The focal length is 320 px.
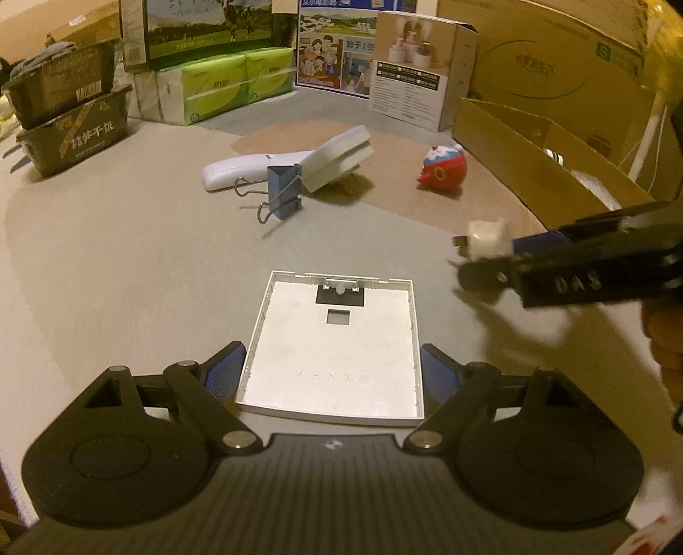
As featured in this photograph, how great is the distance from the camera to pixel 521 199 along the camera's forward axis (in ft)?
1.000

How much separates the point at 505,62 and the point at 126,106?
0.634 metres

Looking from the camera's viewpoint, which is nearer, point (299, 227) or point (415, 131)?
point (299, 227)

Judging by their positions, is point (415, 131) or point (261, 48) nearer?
point (415, 131)

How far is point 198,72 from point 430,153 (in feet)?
1.149

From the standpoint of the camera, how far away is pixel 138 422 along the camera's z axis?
0.057 metres

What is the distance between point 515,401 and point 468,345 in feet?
0.314

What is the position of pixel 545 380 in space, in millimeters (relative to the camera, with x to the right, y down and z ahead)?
(62, 32, 75)

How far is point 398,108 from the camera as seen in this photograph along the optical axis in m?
0.457

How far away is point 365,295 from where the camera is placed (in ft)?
0.599

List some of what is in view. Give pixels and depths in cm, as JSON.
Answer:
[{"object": "shallow white square tray", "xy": [337, 342], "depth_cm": 16.0}]

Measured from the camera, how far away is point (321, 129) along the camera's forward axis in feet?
1.321

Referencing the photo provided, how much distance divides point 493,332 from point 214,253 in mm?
196

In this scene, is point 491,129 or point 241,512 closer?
point 241,512

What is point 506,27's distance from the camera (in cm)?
36.5

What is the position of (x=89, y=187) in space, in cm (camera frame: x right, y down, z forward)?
(-28.5, -9.8, 28.4)

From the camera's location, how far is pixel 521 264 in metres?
0.123

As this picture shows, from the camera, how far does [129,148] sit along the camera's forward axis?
1.181ft
